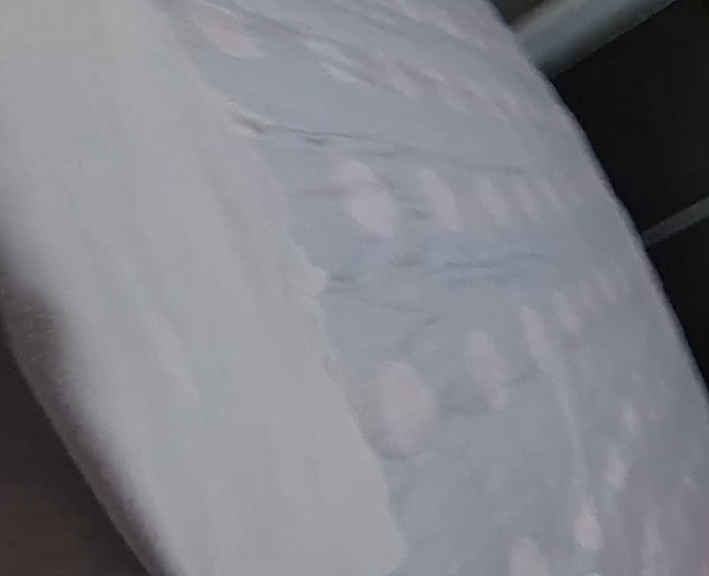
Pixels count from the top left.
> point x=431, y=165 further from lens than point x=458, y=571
yes
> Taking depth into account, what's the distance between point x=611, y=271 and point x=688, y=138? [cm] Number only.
141.4
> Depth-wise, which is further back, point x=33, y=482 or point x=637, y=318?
point x=637, y=318
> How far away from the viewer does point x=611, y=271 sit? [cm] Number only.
114.1
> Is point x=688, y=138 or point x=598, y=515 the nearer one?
point x=598, y=515
